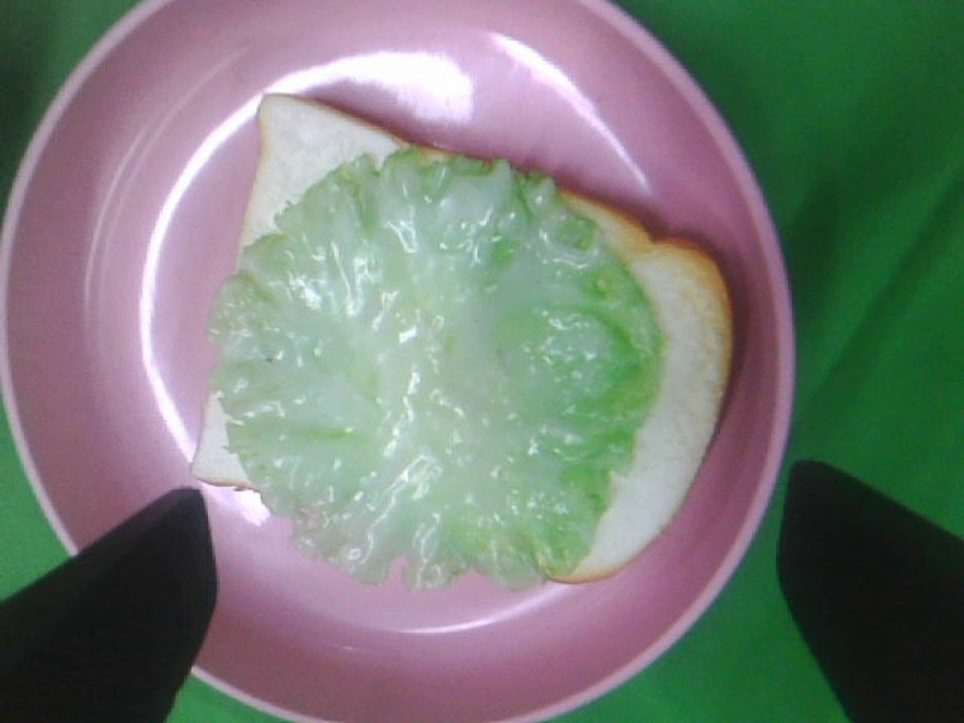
the plate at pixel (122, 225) offset from the gripper tips along pointing direction (meters) = 0.11
end effector lateral offset to the plate (meters) = 0.10 left
Fingers up or down in cam image for the plate = up
